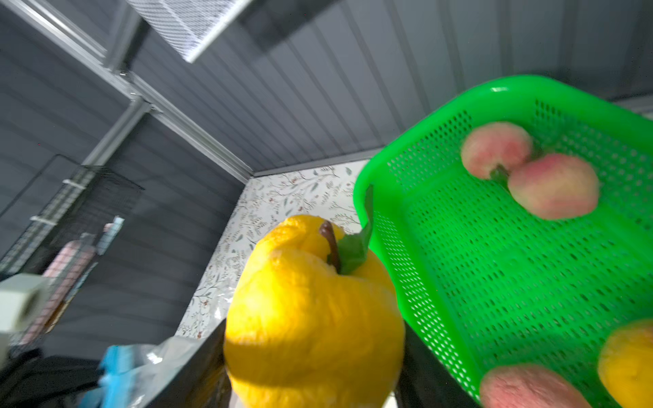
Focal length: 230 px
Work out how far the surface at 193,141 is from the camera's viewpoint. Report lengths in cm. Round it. Somewhere near 74 cm.
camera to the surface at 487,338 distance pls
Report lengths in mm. Roughly 259 mm from the viewpoint.
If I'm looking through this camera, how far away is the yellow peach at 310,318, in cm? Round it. 6 cm from the camera.
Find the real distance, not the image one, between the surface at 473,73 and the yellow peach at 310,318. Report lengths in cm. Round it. That's roughly 41 cm.
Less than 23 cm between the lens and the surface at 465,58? no
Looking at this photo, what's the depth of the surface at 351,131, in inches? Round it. The surface at 351,131 sits about 20 in away.
